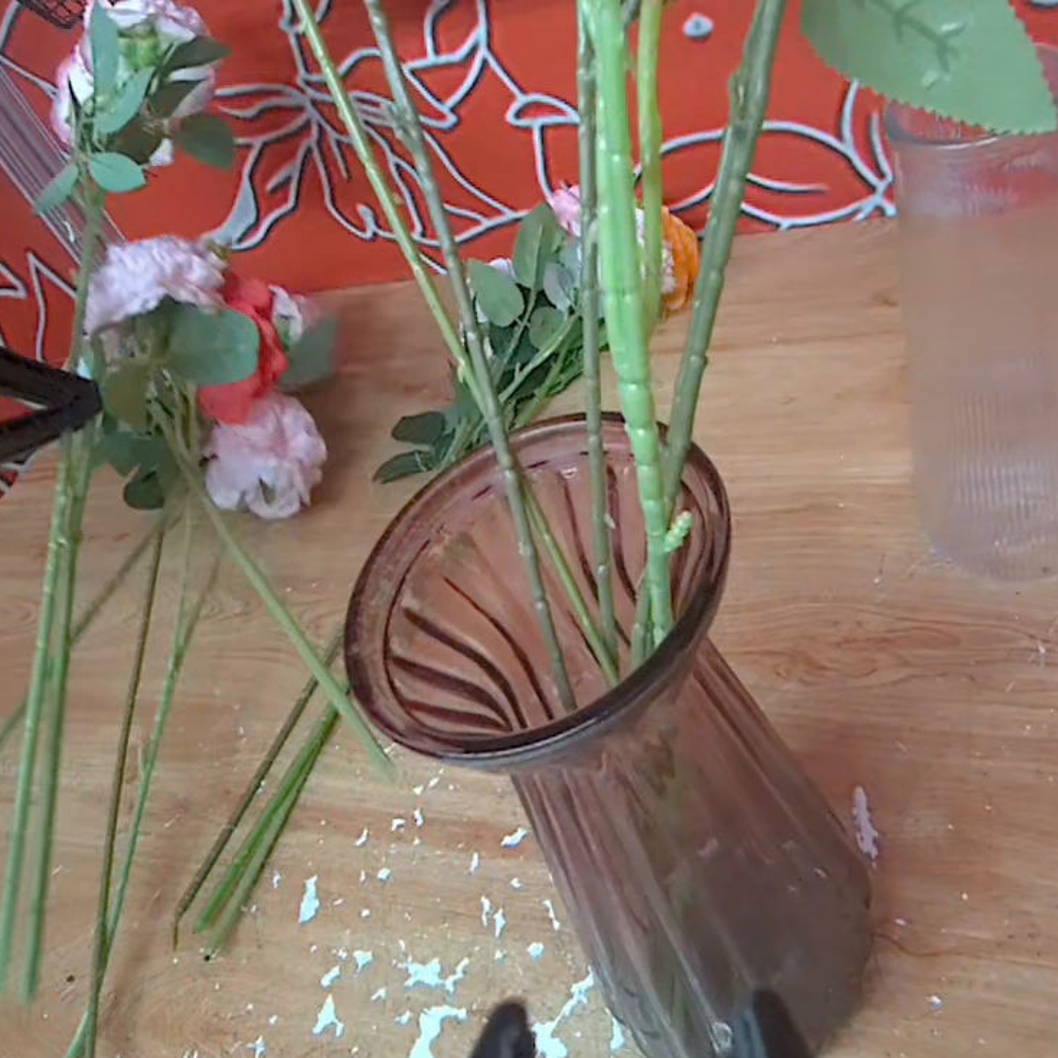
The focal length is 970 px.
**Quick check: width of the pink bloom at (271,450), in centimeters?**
About 7.0 centimeters across.

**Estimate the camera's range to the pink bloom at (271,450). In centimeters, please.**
62.8 centimeters.

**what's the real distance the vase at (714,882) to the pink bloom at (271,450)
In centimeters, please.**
They're about 45.7 centimeters apart.

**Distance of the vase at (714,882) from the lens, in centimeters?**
Close to 27.4 centimeters.

